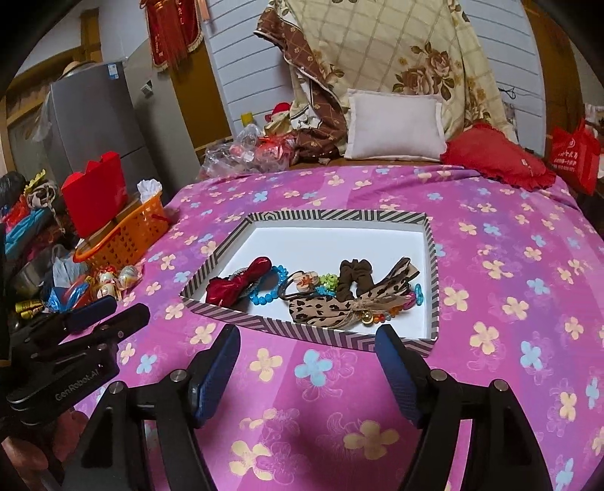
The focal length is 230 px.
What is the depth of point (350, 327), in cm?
24.7
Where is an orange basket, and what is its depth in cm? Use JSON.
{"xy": [128, 234], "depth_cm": 47.8}
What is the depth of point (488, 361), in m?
0.170
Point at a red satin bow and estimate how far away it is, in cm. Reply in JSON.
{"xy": [238, 285], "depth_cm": 29.5}
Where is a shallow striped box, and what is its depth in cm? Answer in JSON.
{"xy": [302, 332], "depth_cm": 23.3}
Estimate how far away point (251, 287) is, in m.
0.310
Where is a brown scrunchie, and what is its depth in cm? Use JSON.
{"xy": [353, 278], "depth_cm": 27.2}
